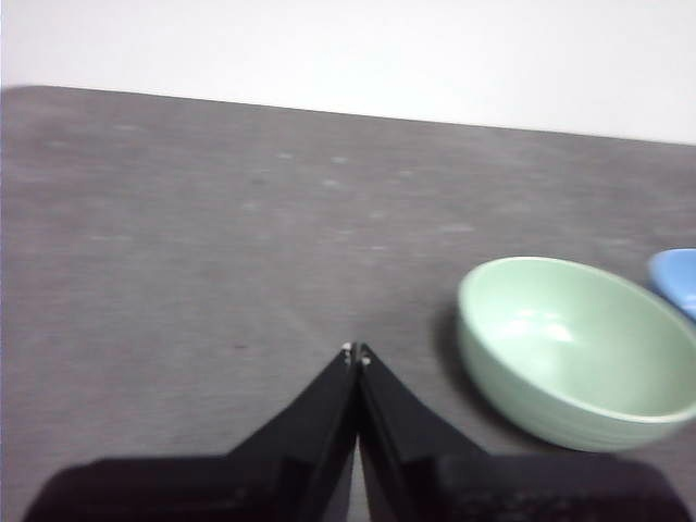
fingertip plane to the blue bowl at 672,266 = 25 cm.
side offset the blue bowl at 672,266 = 24 cm to the right.
